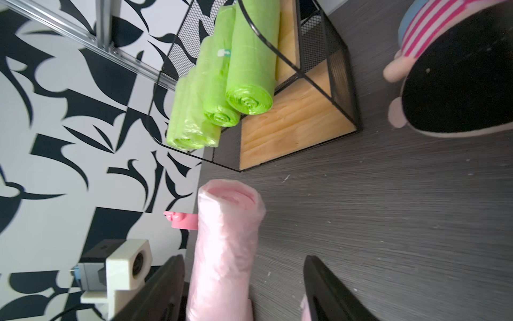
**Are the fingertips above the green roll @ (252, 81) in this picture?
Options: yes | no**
no

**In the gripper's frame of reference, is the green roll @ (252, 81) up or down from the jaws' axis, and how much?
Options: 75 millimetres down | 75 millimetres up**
75 millimetres up

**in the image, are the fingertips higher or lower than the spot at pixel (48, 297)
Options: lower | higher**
higher

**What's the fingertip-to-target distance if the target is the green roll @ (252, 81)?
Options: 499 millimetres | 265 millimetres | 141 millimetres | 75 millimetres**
141 millimetres

